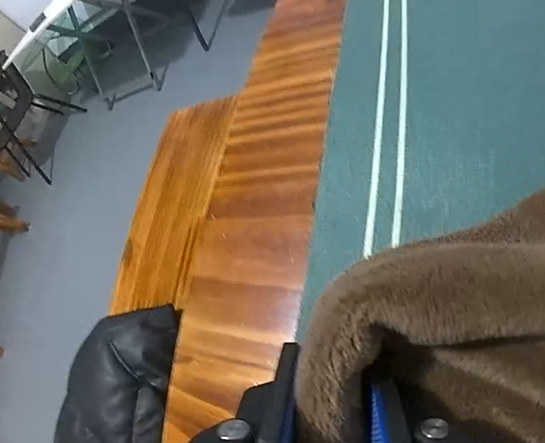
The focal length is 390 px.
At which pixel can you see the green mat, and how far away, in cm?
(497, 78), 15.6 cm

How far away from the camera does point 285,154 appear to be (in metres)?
0.205

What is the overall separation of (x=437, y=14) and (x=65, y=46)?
9.135 ft

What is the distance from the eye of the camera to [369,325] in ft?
0.285

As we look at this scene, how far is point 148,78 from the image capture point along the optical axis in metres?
1.892

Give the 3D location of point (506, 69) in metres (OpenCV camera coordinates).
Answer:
(0.111, -0.079, 0.156)

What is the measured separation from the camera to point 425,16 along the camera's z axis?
194 millimetres

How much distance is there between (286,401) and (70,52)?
2.829 meters

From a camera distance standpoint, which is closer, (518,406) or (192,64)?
(518,406)

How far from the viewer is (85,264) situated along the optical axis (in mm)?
1540

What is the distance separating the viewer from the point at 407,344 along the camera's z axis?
0.089 meters

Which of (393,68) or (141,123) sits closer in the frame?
(393,68)

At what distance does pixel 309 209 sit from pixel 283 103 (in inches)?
2.99

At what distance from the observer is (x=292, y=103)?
0.715ft

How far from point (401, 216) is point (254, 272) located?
7.4 centimetres

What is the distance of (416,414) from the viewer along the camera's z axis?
0.240 ft

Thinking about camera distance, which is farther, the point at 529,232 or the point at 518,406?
the point at 529,232

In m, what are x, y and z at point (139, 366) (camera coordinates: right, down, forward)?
(-0.199, 0.202, 0.512)
